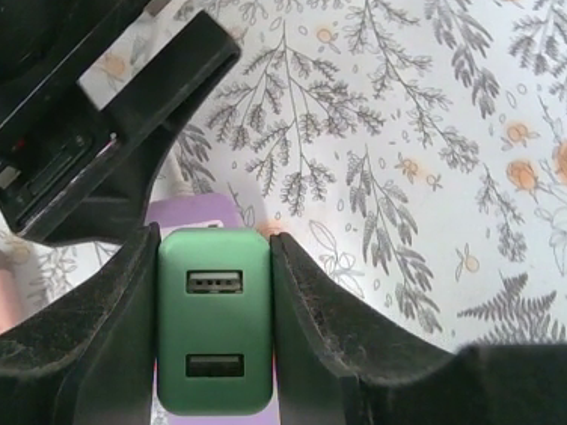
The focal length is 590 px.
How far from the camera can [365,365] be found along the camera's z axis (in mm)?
68

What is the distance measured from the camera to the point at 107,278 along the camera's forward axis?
0.347 ft

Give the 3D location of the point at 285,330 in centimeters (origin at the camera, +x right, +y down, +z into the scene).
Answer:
(0.0, 1.9, 9.7)

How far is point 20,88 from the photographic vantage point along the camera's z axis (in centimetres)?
18.8

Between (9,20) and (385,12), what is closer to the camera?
(9,20)

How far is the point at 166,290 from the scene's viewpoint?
0.417 ft

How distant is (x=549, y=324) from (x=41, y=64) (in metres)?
0.304

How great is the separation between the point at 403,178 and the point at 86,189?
0.683 ft

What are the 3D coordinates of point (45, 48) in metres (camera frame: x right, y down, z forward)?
(-0.079, -0.054, 0.186)

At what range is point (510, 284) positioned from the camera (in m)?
0.354

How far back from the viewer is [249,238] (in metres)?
0.132

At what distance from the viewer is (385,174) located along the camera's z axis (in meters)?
0.354

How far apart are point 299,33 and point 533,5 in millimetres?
163

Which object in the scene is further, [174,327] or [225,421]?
[225,421]

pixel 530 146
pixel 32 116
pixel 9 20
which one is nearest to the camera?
pixel 9 20

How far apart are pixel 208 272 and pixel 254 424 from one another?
0.172 metres

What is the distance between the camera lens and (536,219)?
366 millimetres

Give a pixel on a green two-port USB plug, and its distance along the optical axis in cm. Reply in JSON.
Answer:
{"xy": [214, 330], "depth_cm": 12.9}
